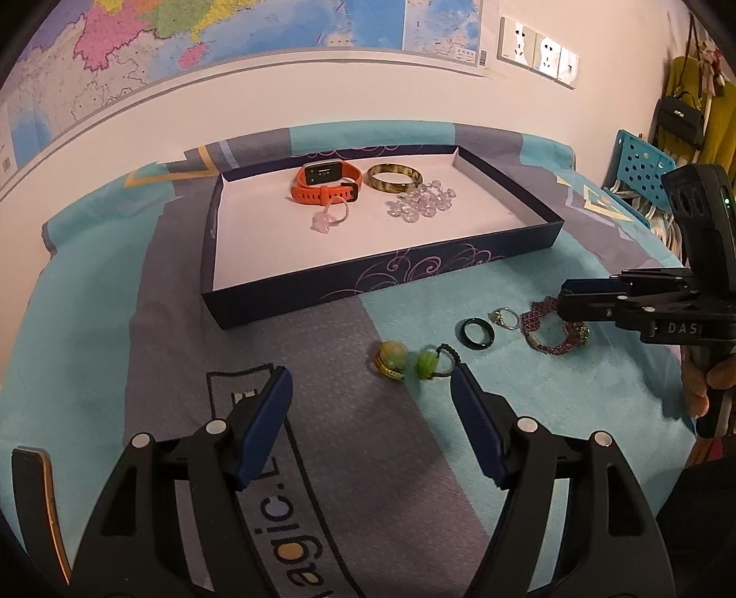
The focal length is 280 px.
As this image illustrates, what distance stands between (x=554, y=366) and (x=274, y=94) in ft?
1.332

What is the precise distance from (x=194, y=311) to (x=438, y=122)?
41.8 centimetres

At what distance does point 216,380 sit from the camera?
134mm

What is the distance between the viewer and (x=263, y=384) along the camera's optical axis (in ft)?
0.448

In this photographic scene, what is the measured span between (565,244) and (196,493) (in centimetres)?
33.0

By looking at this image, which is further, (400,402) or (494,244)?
(494,244)

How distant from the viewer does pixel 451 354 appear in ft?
0.506

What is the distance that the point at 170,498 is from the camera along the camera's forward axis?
5.1 cm

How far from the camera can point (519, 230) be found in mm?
194

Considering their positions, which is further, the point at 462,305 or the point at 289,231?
the point at 289,231

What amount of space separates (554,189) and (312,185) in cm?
34.9

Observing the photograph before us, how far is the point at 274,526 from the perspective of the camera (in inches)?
3.43

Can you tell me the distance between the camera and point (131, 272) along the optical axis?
18.6 centimetres

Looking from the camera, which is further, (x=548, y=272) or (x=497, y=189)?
(x=497, y=189)

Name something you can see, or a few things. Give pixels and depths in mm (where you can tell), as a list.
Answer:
- black ring [474, 331]
- purple bead bracelet [552, 329]
- pink ring [331, 218]
- silver ring [503, 317]
- dark blue box lid [368, 277]: 172 mm
- gold bangle [395, 178]

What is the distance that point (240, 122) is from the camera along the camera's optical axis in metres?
0.286

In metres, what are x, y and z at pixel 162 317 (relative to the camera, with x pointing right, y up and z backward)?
(-0.145, -0.015, -0.157)

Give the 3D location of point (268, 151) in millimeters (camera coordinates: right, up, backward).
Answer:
(-130, 186, -312)
